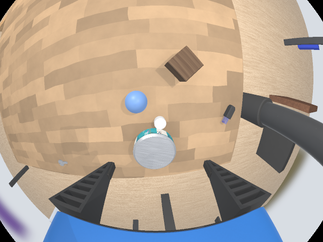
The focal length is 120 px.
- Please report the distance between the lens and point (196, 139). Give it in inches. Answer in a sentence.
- In camera coordinates, point (196, 139) has a depth of 10.2 inches.
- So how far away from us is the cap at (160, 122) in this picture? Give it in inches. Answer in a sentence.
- The z-distance from the camera to the cap at (160, 122) is 8.8 inches.
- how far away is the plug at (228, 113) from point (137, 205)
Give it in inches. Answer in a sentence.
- Between point (137, 205) and the plug at (228, 113), the distance is 69.3 inches.
